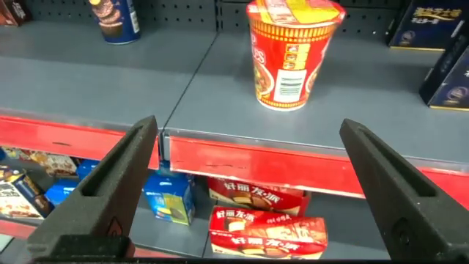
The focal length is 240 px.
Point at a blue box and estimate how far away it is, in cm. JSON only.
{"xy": [166, 190], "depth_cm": 54.0}
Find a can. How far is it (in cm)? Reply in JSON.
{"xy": [114, 12], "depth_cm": 40.9}
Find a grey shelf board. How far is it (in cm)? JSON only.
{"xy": [371, 75], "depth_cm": 35.4}
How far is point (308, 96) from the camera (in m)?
0.30
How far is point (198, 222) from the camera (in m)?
0.62
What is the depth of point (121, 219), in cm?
8.3
